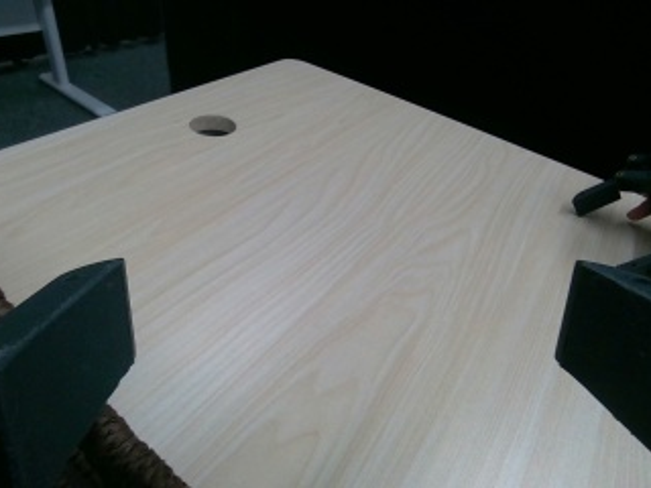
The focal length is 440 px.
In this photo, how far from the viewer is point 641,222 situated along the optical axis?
1.504 ft

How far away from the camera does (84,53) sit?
224.3 centimetres

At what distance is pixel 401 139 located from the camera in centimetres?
51.2

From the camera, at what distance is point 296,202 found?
39.0cm

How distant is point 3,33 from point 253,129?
1817 mm

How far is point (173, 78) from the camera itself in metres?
1.54

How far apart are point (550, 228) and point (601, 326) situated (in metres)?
0.38

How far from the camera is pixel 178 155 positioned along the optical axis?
41.6cm

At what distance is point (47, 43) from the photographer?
1.77m

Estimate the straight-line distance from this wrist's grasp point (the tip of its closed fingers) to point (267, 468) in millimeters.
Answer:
150

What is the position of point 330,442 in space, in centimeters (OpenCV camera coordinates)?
(0.2, 10.5, 23.3)

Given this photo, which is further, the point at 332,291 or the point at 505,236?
the point at 505,236

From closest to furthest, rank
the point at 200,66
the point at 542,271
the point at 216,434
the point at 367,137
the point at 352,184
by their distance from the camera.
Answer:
the point at 216,434 < the point at 542,271 < the point at 352,184 < the point at 367,137 < the point at 200,66

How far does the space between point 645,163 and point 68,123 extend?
6.201 ft

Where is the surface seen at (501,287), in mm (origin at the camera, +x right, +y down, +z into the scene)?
(136, 34, 349)

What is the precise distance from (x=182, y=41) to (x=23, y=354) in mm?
1596

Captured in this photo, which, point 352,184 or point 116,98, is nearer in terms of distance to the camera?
point 352,184

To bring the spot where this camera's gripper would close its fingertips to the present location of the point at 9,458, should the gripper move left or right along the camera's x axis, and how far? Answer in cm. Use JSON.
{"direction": "left", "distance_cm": 4.4}

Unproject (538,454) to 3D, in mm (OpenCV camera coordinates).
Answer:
(118, 117, 249)

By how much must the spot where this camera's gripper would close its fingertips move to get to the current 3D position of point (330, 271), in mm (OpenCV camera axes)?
(-1, 13, 217)

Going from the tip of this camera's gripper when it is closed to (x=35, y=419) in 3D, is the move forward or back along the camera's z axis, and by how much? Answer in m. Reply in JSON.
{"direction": "back", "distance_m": 0.056}

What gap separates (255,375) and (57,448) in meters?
0.20

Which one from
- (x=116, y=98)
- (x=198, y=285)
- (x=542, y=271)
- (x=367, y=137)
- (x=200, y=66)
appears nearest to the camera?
(x=198, y=285)

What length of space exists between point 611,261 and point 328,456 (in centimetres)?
32.0

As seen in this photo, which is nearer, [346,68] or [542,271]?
[542,271]

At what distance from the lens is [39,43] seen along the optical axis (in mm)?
2105

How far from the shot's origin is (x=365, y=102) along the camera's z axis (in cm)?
57.6
